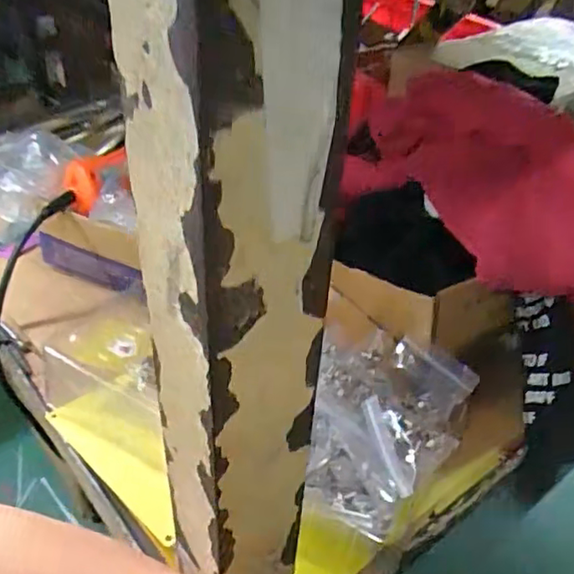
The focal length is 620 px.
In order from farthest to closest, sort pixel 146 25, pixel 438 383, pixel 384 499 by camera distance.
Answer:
pixel 438 383 → pixel 384 499 → pixel 146 25

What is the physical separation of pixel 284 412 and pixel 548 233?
1.041 feet

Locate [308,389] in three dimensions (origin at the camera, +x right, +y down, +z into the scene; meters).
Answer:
(0.007, 0.033, 0.194)

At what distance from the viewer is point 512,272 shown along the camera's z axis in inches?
17.37

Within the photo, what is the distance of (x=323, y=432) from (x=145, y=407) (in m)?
0.142

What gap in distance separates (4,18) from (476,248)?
1.312 meters

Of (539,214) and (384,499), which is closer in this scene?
(384,499)

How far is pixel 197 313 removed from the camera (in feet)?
0.511

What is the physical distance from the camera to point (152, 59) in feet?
0.410

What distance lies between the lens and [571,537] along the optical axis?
798 millimetres

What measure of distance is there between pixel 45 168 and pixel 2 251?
4.02 inches

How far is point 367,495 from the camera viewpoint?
37.1cm

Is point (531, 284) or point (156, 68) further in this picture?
point (531, 284)

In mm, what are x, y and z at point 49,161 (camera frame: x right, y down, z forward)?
(-211, -111, 557)

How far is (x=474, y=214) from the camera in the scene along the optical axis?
450 millimetres

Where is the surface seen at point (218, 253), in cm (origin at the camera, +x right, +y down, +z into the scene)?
(-1.5, -0.7, 14.1)

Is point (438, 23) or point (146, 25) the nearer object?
point (146, 25)

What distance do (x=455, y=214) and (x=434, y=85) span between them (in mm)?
124

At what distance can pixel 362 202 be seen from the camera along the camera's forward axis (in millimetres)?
516

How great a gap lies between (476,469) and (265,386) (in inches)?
12.74

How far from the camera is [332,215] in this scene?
0.531m

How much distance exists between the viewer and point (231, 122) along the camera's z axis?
0.397ft

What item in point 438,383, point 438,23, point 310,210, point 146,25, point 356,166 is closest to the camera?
point 146,25
